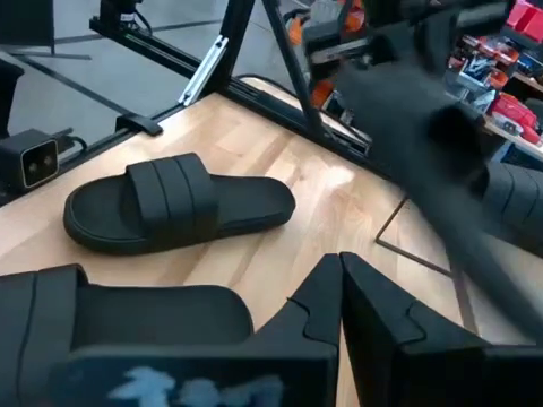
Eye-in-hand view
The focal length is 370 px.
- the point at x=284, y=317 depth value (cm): 6.6
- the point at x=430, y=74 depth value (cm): 28.5
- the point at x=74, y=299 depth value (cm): 24.7
